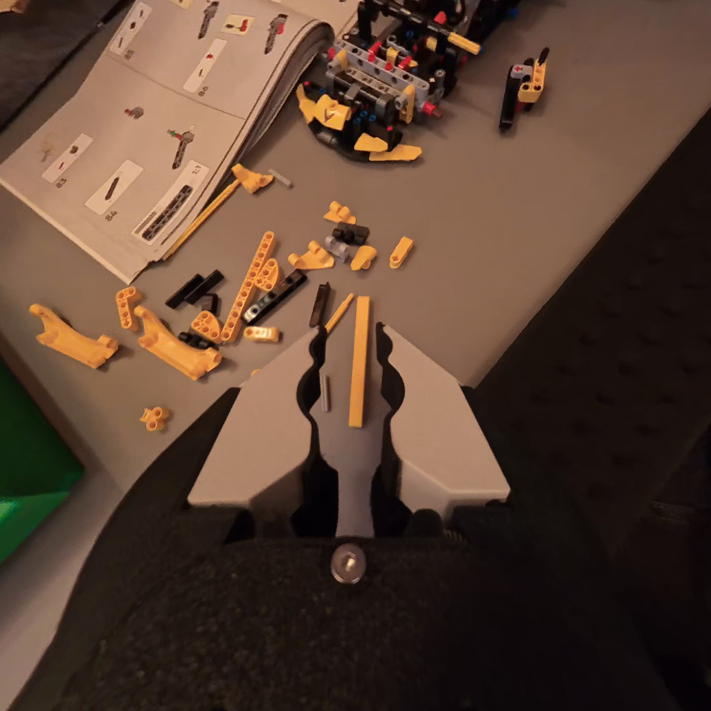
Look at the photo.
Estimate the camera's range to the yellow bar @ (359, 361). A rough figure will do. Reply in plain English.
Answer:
192 mm, roughly.
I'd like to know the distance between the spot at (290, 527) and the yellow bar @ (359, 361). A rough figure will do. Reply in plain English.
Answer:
It comes to 107 mm.
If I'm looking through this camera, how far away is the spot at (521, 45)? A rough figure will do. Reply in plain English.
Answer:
Its depth is about 246 mm.
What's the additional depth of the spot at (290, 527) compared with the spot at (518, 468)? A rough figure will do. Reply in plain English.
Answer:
That's about 107 mm.
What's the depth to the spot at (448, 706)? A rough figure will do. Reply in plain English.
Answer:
The camera is 37 mm from the spot at (448, 706).
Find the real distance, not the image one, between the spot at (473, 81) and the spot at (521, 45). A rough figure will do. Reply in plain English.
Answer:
The distance is about 52 mm.
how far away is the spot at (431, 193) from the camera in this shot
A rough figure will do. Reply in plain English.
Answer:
Approximately 224 mm.
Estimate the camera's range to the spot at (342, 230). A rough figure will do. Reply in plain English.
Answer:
Roughly 215 mm from the viewpoint.
